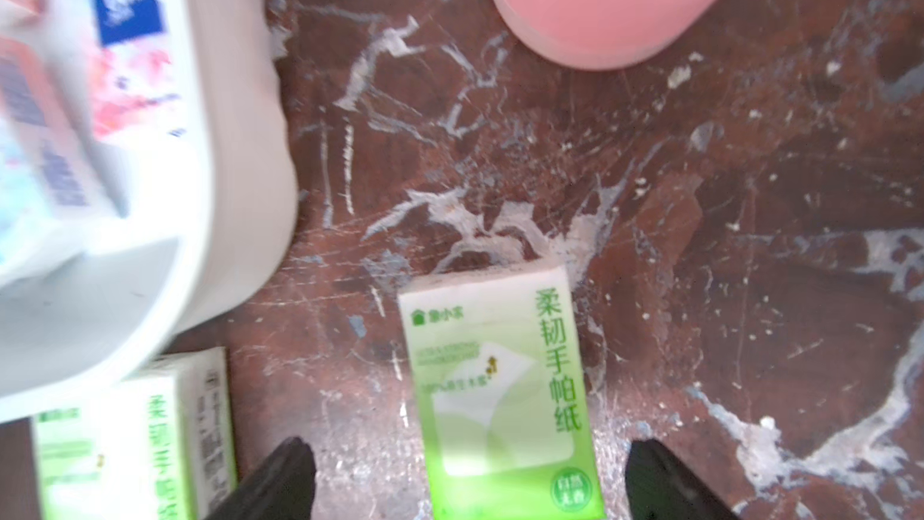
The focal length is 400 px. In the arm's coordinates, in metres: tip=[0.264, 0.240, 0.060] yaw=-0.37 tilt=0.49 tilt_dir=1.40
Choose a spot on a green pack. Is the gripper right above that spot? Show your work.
Green pack: at (492, 332)
Going straight down, the gripper lands at: (481, 405)
Gap right in the picture ≈ 0.003 m
Gap up in the picture ≈ 0.020 m
Picture right, in the arm's axes = (cos(yaw), sin(yaw)) = (cos(-0.37), sin(-0.37)) = (0.932, -0.362)
Picture up, in the arm's axes = (-sin(yaw), cos(yaw)) = (0.362, 0.932)
Move = gap right * picture right + gap up * picture up = 0.003 * (0.932, -0.362) + 0.020 * (0.362, 0.932) = (0.010, 0.018) m
Target = tip + move = (0.264, 0.240) + (0.010, 0.018) = (0.274, 0.258) m
Length of the move = sqrt(0.010^2 + 0.018^2) = 0.021 m
Lined up (within 0.02 m)? 0.021 >= 0.02, so no
